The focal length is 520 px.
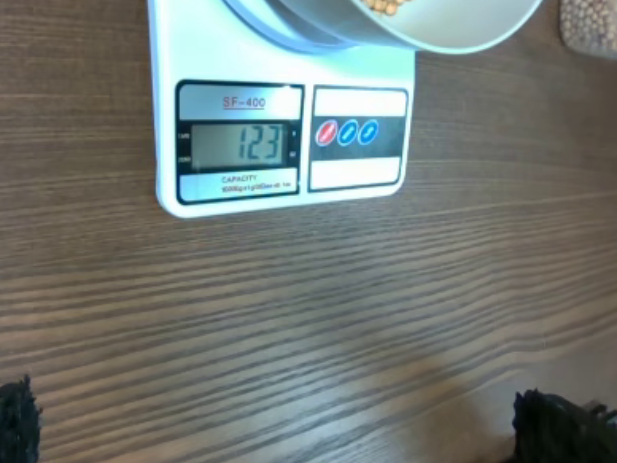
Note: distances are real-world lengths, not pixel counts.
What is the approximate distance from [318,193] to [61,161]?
0.418 feet

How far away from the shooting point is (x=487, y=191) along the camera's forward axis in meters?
0.39

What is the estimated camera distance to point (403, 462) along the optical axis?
373 mm

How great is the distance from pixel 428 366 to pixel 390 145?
6.67 inches

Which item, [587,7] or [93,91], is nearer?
[93,91]

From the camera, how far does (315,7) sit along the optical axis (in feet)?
0.62

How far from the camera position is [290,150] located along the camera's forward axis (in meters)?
0.26

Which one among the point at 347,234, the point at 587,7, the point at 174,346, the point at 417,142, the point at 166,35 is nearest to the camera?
the point at 166,35

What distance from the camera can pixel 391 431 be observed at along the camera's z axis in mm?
362

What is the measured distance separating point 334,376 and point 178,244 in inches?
5.36

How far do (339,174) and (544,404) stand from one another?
20.0 centimetres

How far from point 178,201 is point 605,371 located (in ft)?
1.65

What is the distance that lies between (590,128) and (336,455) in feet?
1.15

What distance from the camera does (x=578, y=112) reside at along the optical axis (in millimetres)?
444

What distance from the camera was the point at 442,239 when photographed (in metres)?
0.36

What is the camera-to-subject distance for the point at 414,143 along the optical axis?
33.6 cm

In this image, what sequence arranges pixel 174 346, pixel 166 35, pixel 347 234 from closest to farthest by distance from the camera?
pixel 166 35, pixel 174 346, pixel 347 234

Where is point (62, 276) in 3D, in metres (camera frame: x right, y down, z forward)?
(-0.108, 0.020, 0.222)

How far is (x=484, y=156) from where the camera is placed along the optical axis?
37.9cm

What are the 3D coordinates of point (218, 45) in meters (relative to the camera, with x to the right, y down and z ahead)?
(-0.040, -0.082, 0.225)

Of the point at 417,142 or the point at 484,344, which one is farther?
the point at 484,344

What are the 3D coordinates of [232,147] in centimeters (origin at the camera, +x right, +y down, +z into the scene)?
(-3.6, -3.9, 24.1)

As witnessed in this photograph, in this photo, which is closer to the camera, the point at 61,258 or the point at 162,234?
the point at 61,258
